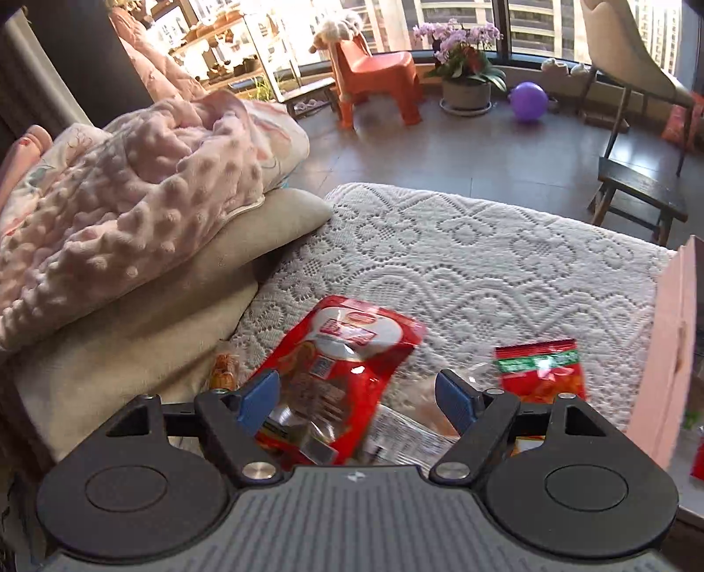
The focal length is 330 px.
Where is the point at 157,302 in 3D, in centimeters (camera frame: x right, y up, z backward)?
(-13.4, -0.4, -19.2)

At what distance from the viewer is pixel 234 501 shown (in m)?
0.05

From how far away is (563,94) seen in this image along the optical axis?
1.26 metres

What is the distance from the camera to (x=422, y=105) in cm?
156.1

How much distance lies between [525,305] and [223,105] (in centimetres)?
29.1

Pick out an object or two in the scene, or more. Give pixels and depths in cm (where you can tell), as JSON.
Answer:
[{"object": "potted orchid", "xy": [467, 66], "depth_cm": 123.7}, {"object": "purple balloon", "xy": [528, 101], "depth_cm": 118.9}, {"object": "green band", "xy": [522, 364]}, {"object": "red-and-clear packet", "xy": [339, 365]}, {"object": "bumpy pink blanket", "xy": [145, 207], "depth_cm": 15.0}, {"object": "white lace bedspread", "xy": [462, 260]}]

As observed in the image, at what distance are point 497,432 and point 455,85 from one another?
170.2 cm

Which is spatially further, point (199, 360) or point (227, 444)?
point (199, 360)

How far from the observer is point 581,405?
0.233ft

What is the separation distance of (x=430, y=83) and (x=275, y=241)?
5.701ft

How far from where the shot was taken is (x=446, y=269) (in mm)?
261

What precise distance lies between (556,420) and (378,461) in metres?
0.14

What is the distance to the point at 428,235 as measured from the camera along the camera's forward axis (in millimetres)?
284

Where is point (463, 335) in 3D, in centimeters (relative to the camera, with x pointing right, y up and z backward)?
(7.6, -2.8, -22.6)

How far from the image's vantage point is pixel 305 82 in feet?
5.71

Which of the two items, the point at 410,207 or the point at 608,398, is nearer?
the point at 608,398

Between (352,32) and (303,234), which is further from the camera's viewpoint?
(352,32)

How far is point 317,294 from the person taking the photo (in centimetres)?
27.4
